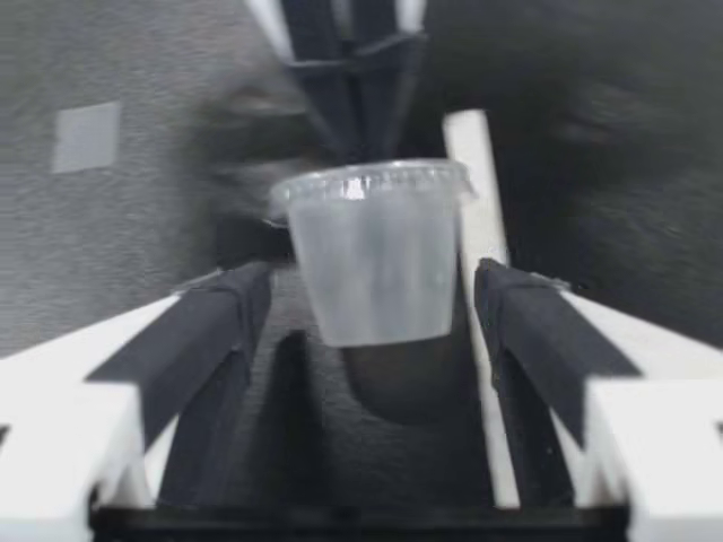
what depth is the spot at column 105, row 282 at About 0.186 m from the camera.
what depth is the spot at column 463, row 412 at About 0.159 m from the camera.
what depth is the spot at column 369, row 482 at About 0.157 m from the camera.
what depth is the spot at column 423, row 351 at About 0.166 m from the camera.
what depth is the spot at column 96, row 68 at About 0.213 m from the camera.
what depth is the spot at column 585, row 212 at About 0.171 m from the camera.
